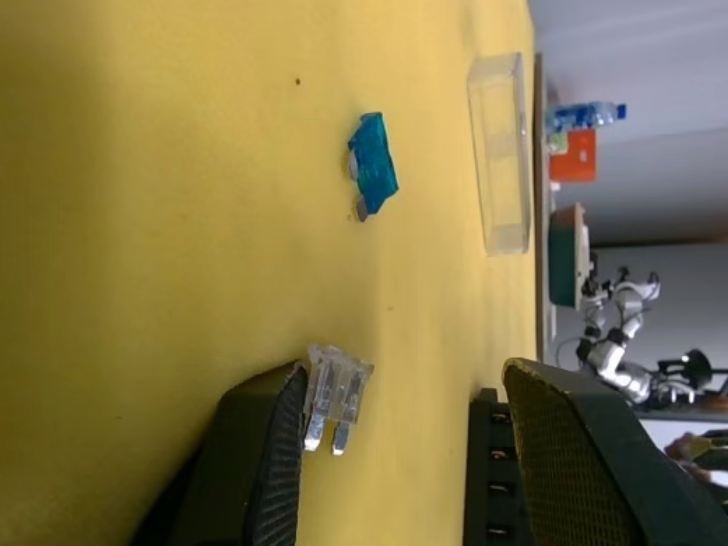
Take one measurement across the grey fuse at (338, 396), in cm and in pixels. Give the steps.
Actual size ≈ 2.0 cm
Edges: (335, 454), (341, 350)
Size in pixels = √((341 − 335)² + (454 − 350)²) = 104 px
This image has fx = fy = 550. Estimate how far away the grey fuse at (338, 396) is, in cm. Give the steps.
Depth = focal length × actual size / size in pixels = 550 × 2.0 / 104 = 10.6 cm
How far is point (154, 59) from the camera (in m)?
0.065
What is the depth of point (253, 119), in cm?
8.4
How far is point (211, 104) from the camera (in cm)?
7.5
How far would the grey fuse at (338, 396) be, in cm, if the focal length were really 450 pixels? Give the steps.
Depth = focal length × actual size / size in pixels = 450 × 2.0 / 104 = 8.7 cm
